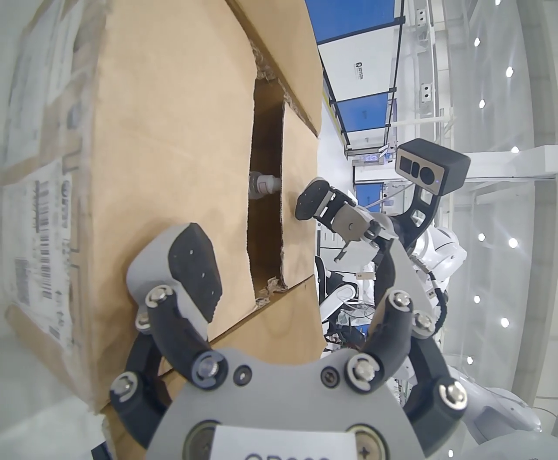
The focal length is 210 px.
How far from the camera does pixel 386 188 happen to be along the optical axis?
6.25 meters

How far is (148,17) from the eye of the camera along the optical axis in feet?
0.28

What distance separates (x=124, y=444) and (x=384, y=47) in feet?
11.97

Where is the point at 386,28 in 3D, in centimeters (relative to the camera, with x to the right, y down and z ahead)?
(117.1, -233.3, 222.1)

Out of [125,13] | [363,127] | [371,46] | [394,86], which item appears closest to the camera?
[125,13]

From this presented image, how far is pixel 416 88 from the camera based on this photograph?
4.67 metres

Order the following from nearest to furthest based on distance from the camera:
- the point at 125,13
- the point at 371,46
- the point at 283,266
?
the point at 125,13 < the point at 283,266 < the point at 371,46

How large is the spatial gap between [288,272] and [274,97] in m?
0.20

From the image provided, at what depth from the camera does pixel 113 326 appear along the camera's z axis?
3.18 inches

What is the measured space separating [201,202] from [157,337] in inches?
3.16

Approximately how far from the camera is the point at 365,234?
0.744 feet

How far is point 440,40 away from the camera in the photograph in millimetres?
4331

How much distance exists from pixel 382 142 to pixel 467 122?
1.95 metres

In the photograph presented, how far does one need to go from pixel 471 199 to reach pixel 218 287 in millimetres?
7249

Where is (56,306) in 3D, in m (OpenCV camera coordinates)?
(-0.097, 0.033, 0.082)

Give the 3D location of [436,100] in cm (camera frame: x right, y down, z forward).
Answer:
(358.1, -306.6, 464.2)

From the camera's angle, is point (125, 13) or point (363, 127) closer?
point (125, 13)

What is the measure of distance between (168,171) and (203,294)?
64mm

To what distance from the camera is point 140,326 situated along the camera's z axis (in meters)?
0.08

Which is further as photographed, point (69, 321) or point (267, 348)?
point (267, 348)

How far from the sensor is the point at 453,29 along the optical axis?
427.6 centimetres

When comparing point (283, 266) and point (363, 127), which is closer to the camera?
point (283, 266)

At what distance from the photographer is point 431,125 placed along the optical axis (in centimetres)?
499.9
